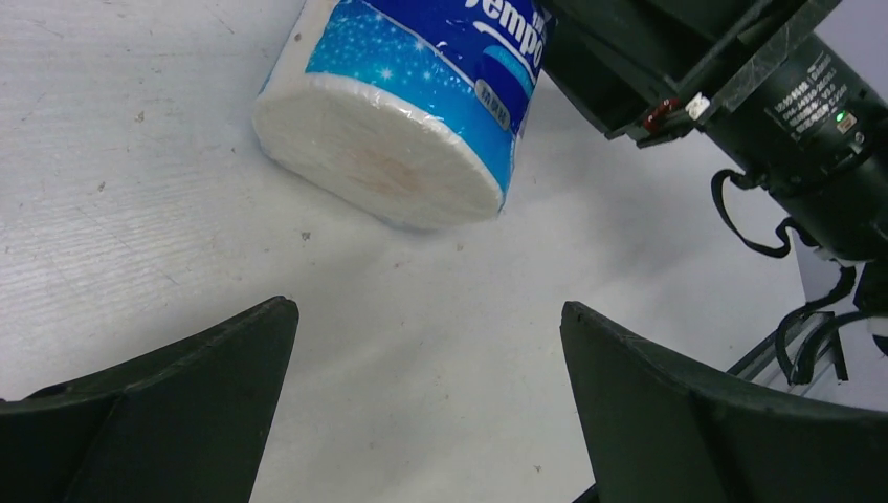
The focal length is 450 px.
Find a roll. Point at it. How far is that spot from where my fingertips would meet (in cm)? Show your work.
Where the fingertips would meet: at (425, 308), depth ≈ 14.9 cm
Roll: at (398, 116), depth ≈ 15.0 cm
Forward = object depth - fingertip depth = 15.0 - 14.9 = 0.1 cm
Right of the fingertips ≈ -0.9 cm
Down from the fingertips ≈ -6.3 cm
Straight-line distance = √(forward² + right² + down²) = √(0.1² + (-0.9)² + (-6.3)²) = 6.4 cm
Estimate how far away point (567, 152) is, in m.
0.337
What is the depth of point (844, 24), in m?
0.488
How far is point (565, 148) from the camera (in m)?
0.337
